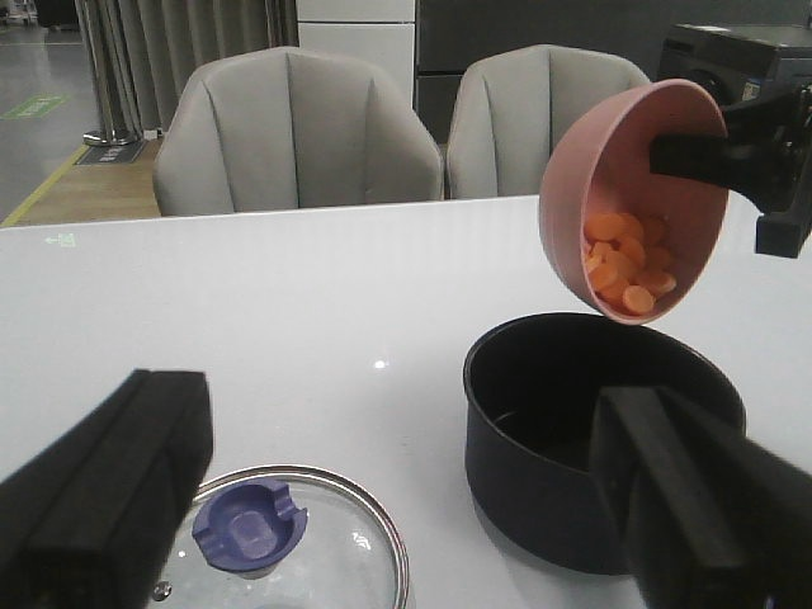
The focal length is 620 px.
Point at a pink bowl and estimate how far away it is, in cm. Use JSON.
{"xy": [613, 165], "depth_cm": 40.1}
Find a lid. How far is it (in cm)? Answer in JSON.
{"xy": [272, 536], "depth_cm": 34.2}
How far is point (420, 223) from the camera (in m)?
0.846
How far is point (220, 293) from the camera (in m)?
0.673
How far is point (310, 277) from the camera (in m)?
0.711
